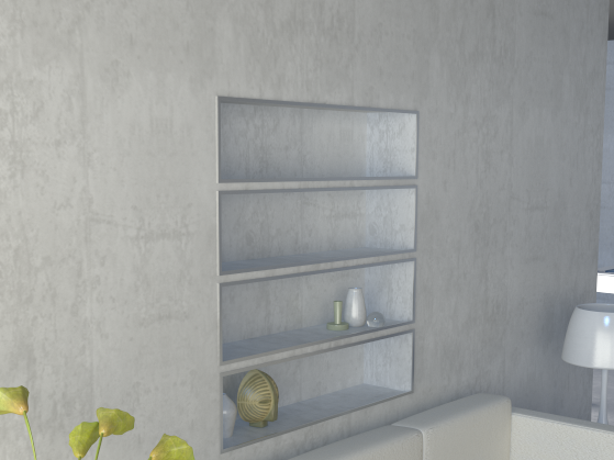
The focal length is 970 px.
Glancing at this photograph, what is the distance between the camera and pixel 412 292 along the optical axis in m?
3.38

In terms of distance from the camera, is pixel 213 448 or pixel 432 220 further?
pixel 432 220

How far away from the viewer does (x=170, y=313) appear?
256 centimetres

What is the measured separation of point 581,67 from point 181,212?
2365 millimetres

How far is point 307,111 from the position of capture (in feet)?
10.6

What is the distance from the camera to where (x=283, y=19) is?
2.82 metres

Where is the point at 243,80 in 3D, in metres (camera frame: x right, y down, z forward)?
(-0.17, -0.41, 2.71)

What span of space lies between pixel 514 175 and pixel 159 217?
1.81 meters

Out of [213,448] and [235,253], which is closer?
[213,448]

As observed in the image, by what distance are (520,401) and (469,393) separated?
0.42 metres

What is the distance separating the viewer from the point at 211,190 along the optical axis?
2.64m

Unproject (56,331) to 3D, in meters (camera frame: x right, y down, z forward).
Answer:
(-0.58, 0.24, 2.30)

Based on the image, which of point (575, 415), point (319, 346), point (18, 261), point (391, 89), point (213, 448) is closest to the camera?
point (18, 261)

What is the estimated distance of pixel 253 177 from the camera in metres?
3.06

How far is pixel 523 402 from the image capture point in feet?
13.2

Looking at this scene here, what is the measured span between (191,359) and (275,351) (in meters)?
0.32

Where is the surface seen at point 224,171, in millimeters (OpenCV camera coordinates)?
(-246, -174, 2969)

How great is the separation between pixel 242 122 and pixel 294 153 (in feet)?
0.84

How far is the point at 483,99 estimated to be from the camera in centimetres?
365

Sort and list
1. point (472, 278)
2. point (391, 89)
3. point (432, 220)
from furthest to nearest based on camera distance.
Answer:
point (472, 278) → point (432, 220) → point (391, 89)

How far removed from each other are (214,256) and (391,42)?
3.34 ft

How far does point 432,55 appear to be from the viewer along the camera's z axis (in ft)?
11.1

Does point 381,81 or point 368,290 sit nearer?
point 381,81
